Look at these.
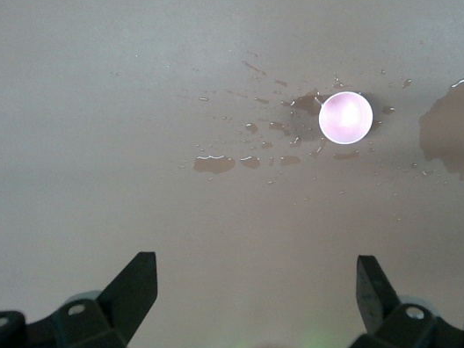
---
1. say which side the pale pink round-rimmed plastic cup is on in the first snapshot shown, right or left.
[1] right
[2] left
1
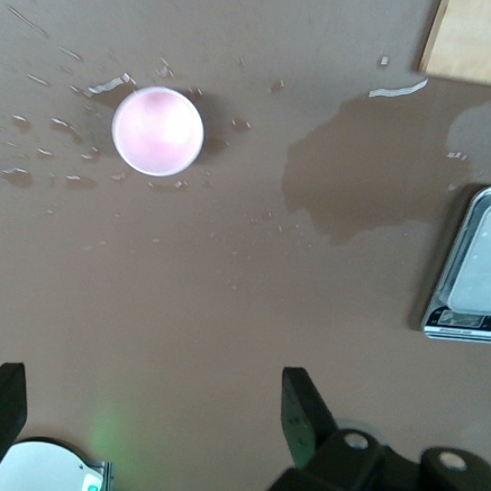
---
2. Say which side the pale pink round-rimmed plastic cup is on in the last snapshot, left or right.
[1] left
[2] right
1
